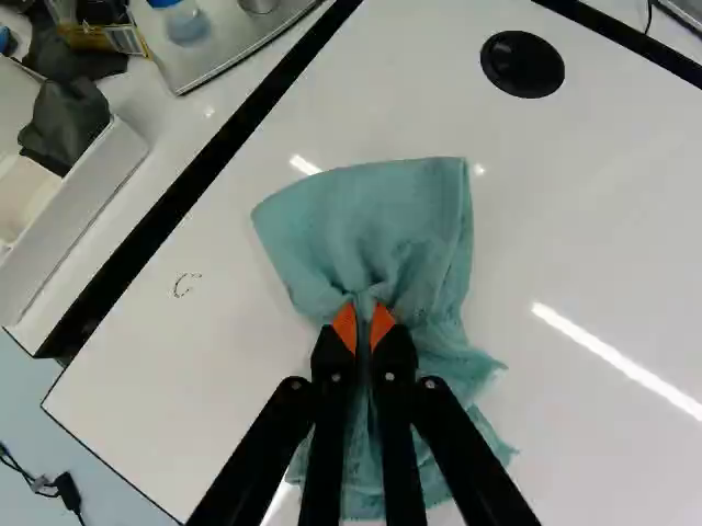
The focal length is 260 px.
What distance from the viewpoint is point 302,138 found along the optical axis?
24.6 cm

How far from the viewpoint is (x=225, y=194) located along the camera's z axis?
23.3 cm

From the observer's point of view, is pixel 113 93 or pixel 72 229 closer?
pixel 72 229

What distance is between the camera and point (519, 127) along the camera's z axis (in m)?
0.250

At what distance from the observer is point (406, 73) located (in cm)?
26.3

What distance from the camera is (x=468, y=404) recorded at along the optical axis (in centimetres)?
17.1

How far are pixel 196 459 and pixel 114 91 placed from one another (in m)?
0.435

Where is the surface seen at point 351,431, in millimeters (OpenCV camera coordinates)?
(-4, 78, 128)

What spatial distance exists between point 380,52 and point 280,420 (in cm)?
33.5

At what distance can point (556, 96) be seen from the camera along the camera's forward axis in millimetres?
258

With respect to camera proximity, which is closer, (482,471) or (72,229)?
(482,471)

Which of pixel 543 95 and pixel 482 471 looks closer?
pixel 482 471

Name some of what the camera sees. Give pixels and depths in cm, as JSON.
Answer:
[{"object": "little dark squiggle", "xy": [185, 285], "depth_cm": 21.5}, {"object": "shiny white bench", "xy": [614, 219], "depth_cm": 22.9}]

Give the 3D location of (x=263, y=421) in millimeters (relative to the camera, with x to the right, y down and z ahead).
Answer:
(-39, 61, 106)

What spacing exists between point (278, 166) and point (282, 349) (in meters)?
0.162

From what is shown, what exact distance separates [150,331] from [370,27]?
362mm

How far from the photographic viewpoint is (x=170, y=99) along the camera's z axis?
31.6 centimetres

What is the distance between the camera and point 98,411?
0.194 m
